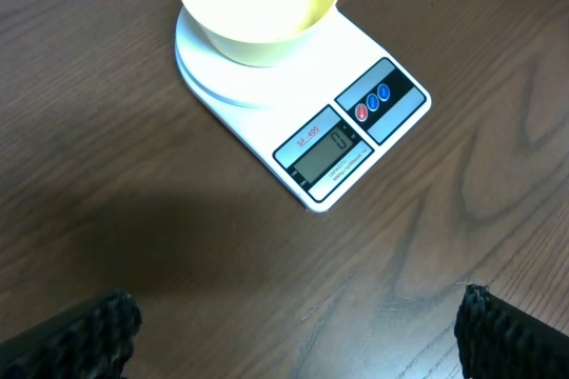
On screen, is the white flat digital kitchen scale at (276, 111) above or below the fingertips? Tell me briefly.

In the 2D image, the white flat digital kitchen scale at (276, 111) is above the fingertips.

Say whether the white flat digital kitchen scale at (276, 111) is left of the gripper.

yes

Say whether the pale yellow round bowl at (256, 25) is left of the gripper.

yes

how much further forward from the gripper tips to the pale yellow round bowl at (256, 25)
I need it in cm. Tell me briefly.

Approximately 23.7 cm.

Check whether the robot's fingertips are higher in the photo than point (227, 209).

No.

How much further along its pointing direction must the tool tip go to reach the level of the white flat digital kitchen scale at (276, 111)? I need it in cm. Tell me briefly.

Roughly 21.2 cm ahead of the tips.

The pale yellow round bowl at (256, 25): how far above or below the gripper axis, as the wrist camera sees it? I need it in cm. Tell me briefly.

Approximately 7.0 cm up.

